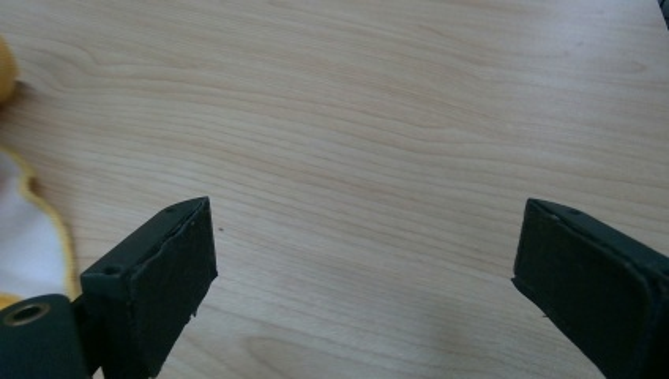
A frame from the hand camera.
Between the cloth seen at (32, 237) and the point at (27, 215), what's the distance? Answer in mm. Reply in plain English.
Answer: Roughly 13 millimetres.
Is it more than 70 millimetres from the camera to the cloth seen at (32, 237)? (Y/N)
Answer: Y
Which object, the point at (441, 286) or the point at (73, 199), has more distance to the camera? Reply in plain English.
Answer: That's the point at (73, 199).
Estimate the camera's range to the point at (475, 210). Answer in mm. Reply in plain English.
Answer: Close to 150 millimetres.
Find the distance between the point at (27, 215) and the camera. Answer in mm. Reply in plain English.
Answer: Its depth is about 154 millimetres.
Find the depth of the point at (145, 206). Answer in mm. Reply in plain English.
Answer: The depth is 155 millimetres.
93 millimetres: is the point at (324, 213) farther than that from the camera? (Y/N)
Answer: Y
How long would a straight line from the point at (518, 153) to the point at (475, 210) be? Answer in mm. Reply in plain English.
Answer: 44 millimetres or so.
